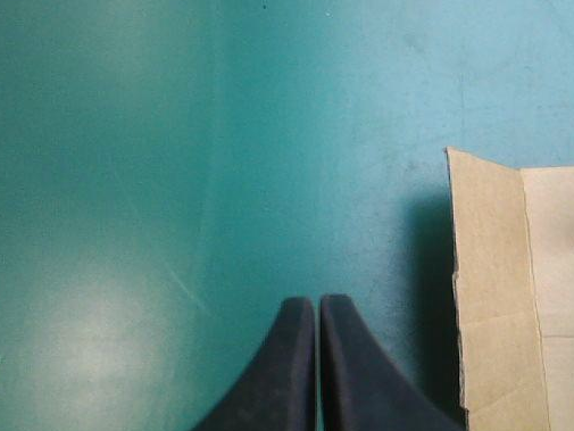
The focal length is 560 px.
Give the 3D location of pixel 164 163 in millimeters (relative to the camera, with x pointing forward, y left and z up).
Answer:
(351, 76, 33)

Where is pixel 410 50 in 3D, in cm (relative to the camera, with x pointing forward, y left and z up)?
(34.9, -7.8, 10.4)

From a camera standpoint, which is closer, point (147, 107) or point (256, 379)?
point (256, 379)

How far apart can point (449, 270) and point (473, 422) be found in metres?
0.103

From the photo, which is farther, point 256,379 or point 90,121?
point 90,121

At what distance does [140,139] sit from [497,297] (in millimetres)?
228

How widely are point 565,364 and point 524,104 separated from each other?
6.11 inches

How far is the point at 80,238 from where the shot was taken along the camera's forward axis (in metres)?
0.349

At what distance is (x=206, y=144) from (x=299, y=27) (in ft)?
0.316

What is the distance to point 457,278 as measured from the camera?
25.0cm

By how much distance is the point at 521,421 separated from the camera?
28.8 centimetres

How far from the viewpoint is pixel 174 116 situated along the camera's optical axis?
1.163 ft

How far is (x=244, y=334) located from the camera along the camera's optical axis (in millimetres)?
335

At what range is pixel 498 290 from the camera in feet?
0.937

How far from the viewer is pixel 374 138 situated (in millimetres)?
344

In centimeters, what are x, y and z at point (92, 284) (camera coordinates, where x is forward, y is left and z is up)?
(34.4, 11.5, -4.1)

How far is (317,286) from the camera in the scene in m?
0.335

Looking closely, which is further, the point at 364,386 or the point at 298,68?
the point at 298,68

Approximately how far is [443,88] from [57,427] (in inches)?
11.94

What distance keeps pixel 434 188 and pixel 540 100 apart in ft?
0.282

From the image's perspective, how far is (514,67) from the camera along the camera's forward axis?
343mm
